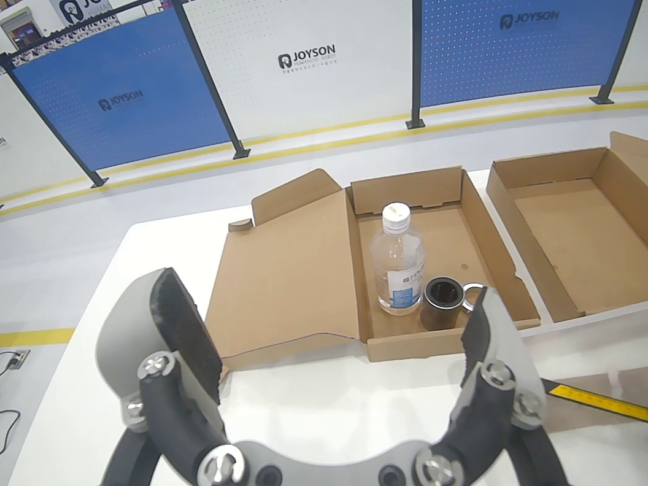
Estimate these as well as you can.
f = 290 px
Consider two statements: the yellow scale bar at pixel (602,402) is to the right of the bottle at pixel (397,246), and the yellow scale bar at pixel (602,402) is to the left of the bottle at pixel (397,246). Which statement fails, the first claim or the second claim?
The second claim
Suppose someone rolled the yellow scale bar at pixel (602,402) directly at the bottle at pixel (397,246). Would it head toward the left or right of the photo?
Left
